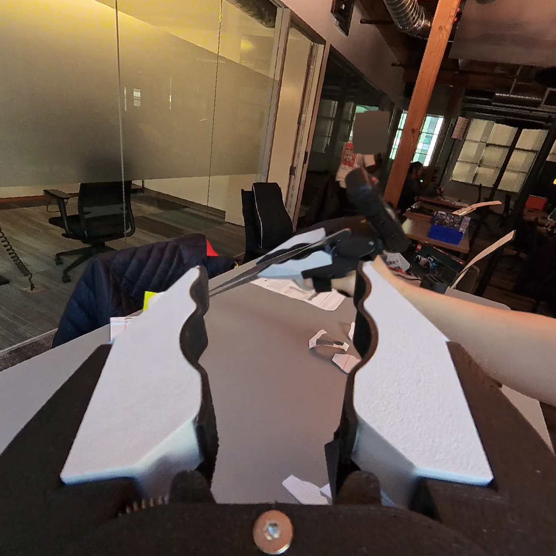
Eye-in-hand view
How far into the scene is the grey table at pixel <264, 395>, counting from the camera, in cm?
approximately 52.4cm
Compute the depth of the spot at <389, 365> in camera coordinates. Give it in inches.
approximately 3.2in
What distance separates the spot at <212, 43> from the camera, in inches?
approximately 105.2in
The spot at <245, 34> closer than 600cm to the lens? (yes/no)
yes
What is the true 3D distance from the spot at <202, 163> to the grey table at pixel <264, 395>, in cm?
approximately 278.9cm
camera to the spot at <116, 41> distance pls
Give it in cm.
approximately 203.0cm
